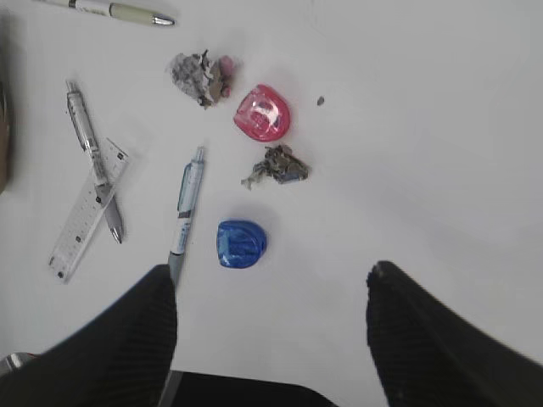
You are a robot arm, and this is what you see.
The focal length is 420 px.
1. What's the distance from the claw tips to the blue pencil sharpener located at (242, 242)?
21.9 centimetres
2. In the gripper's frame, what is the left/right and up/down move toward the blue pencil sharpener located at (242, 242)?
left by 1.9 centimetres; down by 10.7 centimetres
